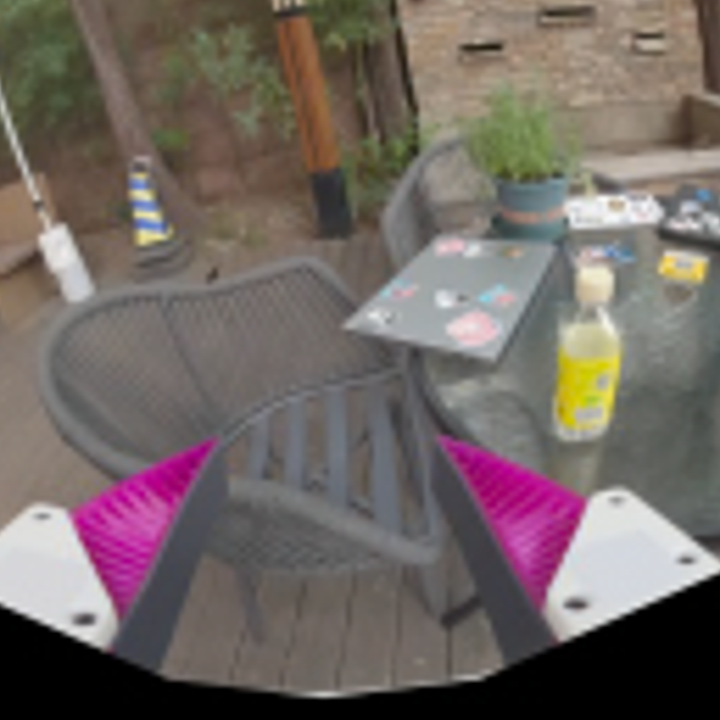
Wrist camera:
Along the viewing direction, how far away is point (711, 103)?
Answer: Roughly 2.55 meters
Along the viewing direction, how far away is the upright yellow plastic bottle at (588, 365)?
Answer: Roughly 0.40 meters
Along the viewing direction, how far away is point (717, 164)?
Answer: Roughly 1.85 meters
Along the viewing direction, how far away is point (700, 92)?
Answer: Roughly 2.86 meters
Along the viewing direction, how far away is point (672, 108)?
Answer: Roughly 3.00 meters
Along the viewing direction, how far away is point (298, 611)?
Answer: Roughly 1.20 meters
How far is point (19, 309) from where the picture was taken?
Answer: Roughly 2.70 meters
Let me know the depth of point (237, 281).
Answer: Roughly 1.01 meters
